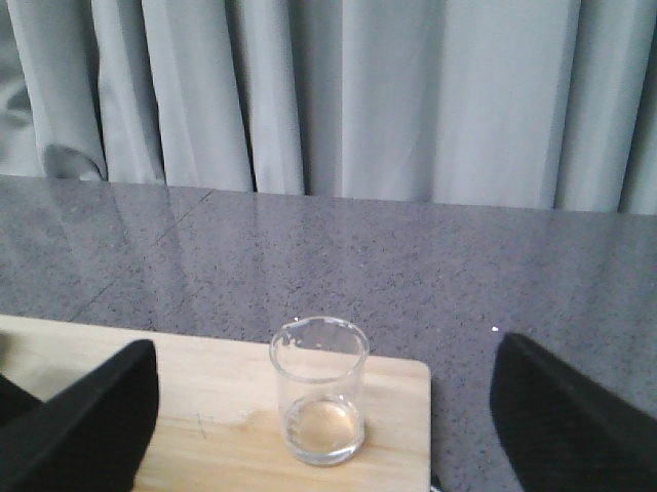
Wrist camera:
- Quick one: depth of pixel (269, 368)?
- 0.318 meters or so.
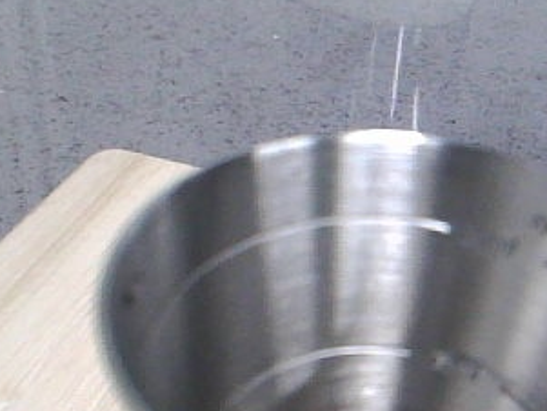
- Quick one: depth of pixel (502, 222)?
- 0.087 meters or so.
